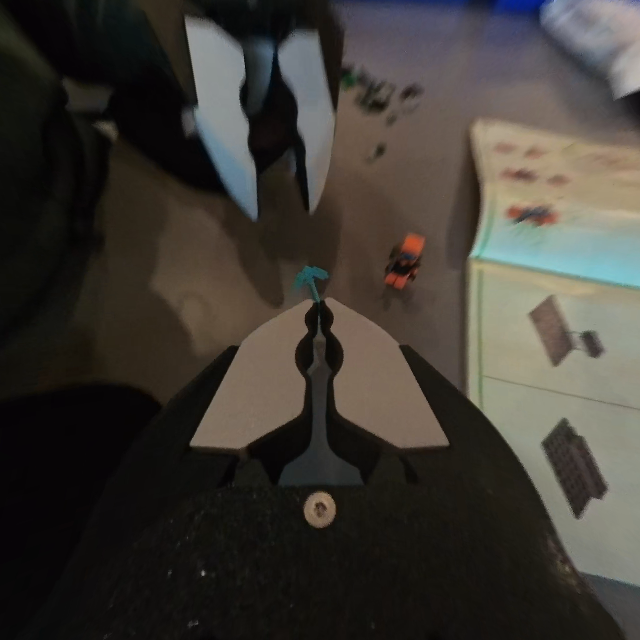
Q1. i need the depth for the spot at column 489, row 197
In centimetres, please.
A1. About 22.4 cm.

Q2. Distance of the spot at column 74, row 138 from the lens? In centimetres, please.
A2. About 23.9 cm.

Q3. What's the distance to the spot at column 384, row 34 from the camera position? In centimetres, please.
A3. About 36.5 cm.

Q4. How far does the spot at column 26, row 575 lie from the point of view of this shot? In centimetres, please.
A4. About 13.0 cm.

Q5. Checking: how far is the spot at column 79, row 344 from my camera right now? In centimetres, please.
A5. About 19.5 cm.

